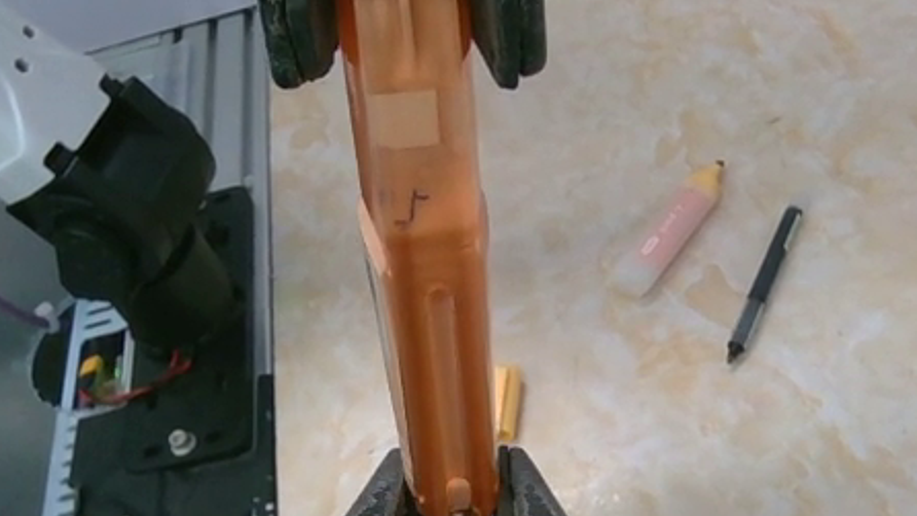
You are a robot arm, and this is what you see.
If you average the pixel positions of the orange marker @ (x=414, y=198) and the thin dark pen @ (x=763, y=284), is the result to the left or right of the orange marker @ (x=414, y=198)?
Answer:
right
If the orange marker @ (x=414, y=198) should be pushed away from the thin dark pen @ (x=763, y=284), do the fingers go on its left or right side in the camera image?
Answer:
right
